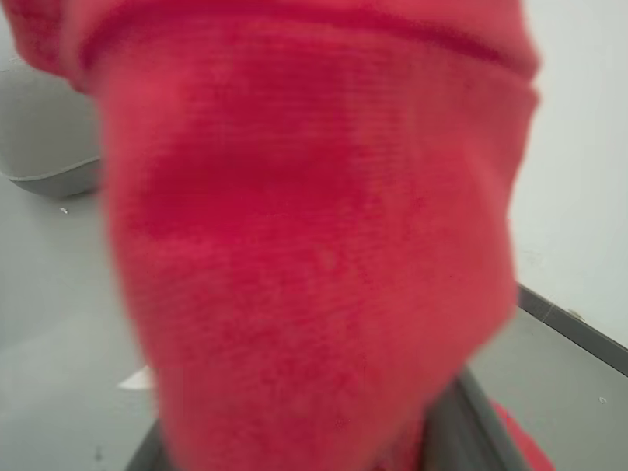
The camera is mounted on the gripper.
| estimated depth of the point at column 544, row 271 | 57 cm |
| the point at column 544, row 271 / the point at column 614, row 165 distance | 18 cm |
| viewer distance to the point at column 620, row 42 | 40 cm |
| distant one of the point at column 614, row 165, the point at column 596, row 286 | the point at column 596, row 286 |
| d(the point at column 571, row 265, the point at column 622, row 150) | 17 cm |
